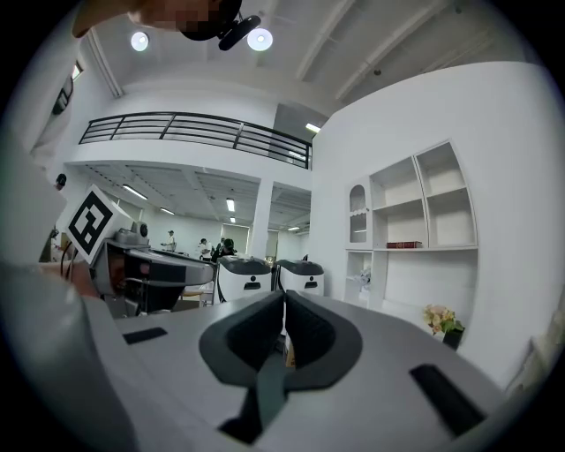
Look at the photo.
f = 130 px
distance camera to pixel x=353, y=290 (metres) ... 1.15
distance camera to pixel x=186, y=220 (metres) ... 5.41
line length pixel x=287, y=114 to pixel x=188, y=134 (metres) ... 2.66
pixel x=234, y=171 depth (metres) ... 2.05
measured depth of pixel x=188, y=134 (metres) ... 1.99
